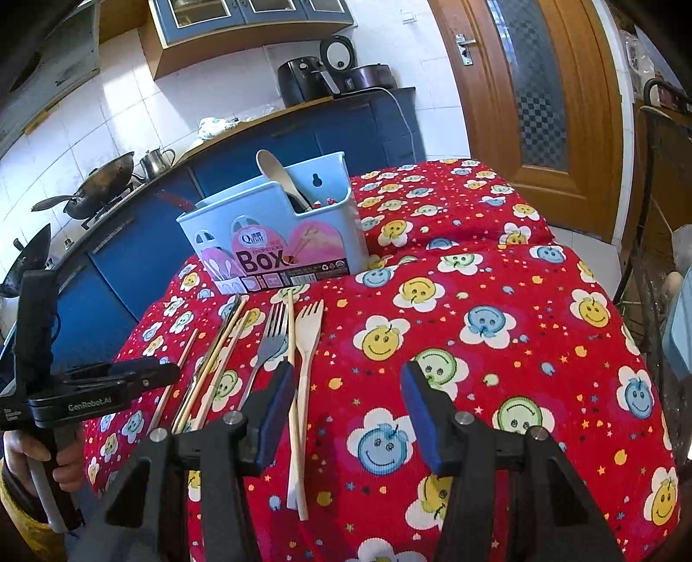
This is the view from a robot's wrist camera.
distance from camera to the spoon @ x=277, y=171?

24.1cm from the camera.

distance from camera to the surface at x=294, y=318?

22.4cm from the camera.

distance from camera to the surface at x=207, y=250?

25.6cm from the camera.

distance from camera to the surface at x=204, y=440?

6.0cm from the camera.

distance from camera to the surface at x=289, y=336?

19.8cm from the camera.

distance from camera to the surface at x=525, y=285?

17.0cm from the camera.

How far is the spoon @ x=277, y=171 away from the surface at x=294, y=318?

It comes to 15.0cm.

The surface at x=375, y=455 — depth?

Maybe 12.0cm.

